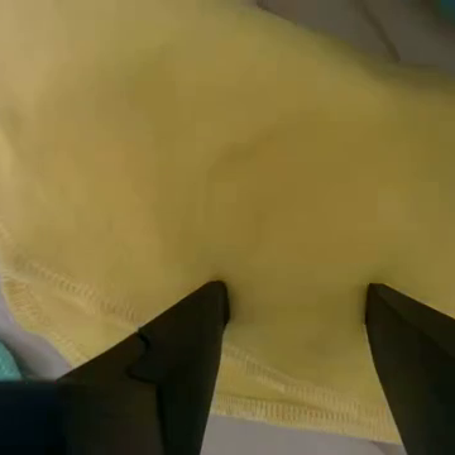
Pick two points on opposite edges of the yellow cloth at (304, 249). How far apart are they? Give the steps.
True size ≈ 9.1 cm
Edges: (277, 423), (338, 44)
Apparent size = sqrt((338 - 277)^2 + (423 - 44)^2) = 384 px
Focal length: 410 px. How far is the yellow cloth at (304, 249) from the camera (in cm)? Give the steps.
Distance from the camera = focal length * true size / apparent size = 410 * 9.1 / 384 = 9.7 cm
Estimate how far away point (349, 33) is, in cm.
8.9
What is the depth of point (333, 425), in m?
0.10
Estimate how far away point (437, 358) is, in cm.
7.1
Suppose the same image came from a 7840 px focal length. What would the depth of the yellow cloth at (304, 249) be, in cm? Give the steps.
Distance from the camera = focal length * true size / apparent size = 7840 * 9.1 / 384 = 185.8 cm
